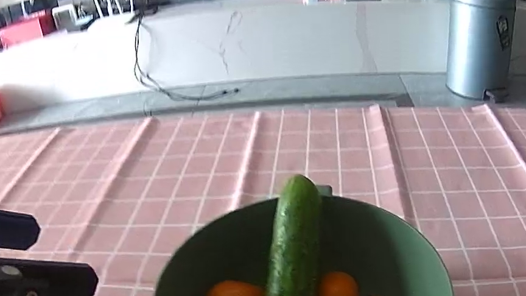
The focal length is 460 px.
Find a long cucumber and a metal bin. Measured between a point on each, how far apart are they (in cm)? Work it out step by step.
Long cucumber: at (295, 263), depth ≈ 31.9 cm
Metal bin: at (478, 44), depth ≈ 141.0 cm
Gap in the image plane ≈ 92.4 cm
Depth gap = 141.0 − 31.9 = 109.1 cm
Distance = √(gap in the image plane² + depth gap²) = √(92.4² + 109.1²) = 143.0 cm
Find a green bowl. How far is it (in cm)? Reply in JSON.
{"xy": [429, 269], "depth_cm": 30.3}
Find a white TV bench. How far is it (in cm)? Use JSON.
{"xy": [283, 44], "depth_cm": 170.2}
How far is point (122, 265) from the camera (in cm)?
43.3
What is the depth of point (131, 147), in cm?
61.5
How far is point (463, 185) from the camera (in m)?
0.483
